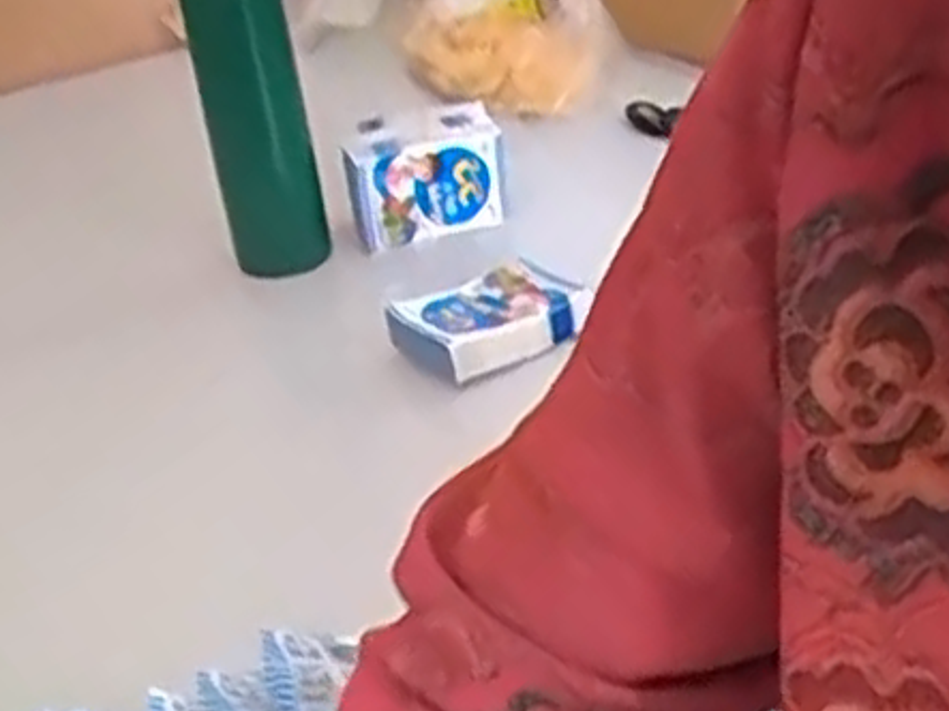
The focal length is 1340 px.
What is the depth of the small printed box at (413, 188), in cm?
99.7
